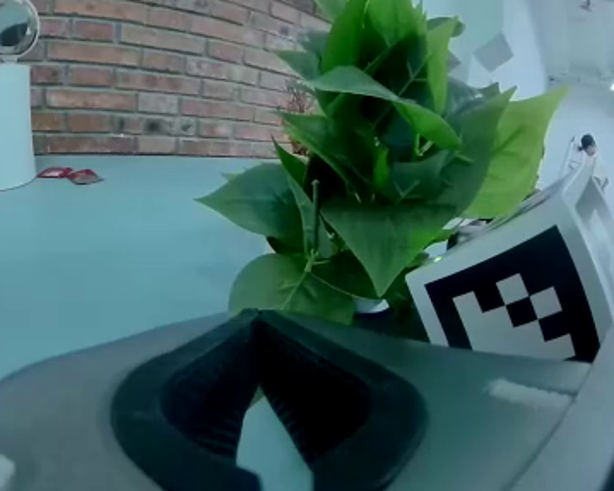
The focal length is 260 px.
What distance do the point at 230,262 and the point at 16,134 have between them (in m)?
0.426

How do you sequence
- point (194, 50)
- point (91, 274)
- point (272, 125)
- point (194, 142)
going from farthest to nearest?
point (272, 125) > point (194, 142) > point (194, 50) > point (91, 274)

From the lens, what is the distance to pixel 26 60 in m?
0.262

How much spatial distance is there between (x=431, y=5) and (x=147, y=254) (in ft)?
4.671

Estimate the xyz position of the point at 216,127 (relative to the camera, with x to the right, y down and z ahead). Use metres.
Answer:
(-0.260, -0.343, 0.666)

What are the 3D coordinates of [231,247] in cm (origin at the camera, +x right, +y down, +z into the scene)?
(-9.5, 0.4, 32.2)

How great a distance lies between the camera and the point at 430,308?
106 mm

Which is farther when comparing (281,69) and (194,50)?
(281,69)

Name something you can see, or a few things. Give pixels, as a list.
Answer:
- plant (387, 149)

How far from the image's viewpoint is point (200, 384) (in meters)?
0.073

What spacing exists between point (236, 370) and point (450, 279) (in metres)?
0.086

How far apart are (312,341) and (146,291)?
0.200m

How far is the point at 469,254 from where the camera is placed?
3.60 inches

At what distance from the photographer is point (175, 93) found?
0.539 meters

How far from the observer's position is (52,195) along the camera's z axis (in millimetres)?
281

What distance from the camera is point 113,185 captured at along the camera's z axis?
373mm

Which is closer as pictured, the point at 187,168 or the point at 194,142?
the point at 187,168

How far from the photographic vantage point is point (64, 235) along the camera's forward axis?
0.758 ft
